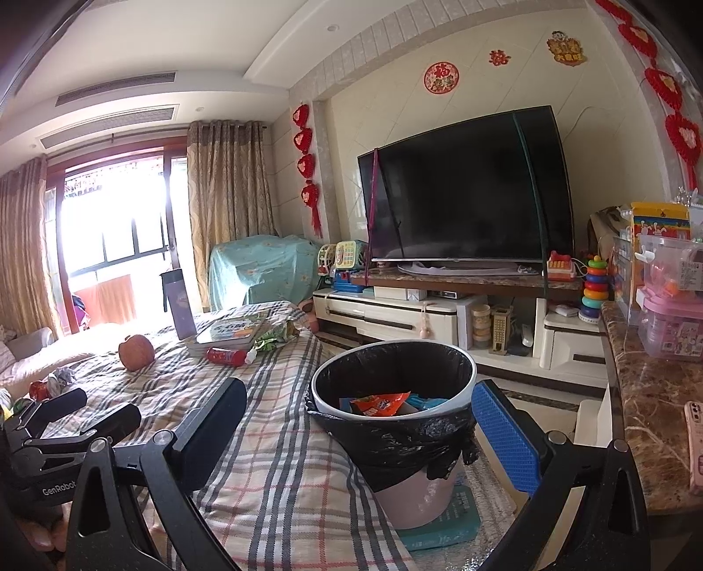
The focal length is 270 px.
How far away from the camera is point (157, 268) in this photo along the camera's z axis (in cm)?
317.4

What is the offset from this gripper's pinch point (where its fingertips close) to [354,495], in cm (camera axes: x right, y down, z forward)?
(-0.4, 13.2, 6.4)

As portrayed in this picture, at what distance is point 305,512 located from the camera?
0.523 ft

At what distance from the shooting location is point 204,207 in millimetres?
2255

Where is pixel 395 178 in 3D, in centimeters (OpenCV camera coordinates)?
(22.1, -71.9, 145.1)

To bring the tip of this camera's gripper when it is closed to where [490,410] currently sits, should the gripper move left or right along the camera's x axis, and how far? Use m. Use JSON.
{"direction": "right", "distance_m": 0.049}

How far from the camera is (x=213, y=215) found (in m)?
2.35

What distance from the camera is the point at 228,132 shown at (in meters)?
2.26

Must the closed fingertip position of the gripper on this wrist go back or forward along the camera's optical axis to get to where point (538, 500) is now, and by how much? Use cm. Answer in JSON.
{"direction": "back", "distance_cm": 9.0}

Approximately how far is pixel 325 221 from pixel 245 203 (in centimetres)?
110.5

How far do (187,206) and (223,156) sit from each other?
648 millimetres

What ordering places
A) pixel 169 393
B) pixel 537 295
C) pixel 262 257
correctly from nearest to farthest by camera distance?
pixel 169 393, pixel 537 295, pixel 262 257

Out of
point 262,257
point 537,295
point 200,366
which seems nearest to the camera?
point 200,366

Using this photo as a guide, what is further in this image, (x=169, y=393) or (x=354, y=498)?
(x=169, y=393)

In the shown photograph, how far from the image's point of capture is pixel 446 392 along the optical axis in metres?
0.36

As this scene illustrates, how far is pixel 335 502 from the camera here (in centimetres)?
17.5

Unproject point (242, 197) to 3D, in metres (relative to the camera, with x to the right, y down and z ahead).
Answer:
(-1.225, -1.111, 2.550)

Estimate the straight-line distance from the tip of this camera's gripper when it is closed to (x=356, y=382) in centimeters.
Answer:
27.3

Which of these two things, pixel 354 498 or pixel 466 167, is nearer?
pixel 354 498

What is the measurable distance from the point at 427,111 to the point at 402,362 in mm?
1619

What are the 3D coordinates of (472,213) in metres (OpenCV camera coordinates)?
(0.557, -0.427, 1.176)

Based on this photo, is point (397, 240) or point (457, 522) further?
point (397, 240)

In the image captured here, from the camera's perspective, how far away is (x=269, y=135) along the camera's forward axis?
263.2 centimetres

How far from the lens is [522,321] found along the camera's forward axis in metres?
1.20

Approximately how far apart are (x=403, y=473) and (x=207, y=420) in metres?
0.23

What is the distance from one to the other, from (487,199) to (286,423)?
4.022ft

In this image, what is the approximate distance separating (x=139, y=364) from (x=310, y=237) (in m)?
2.02
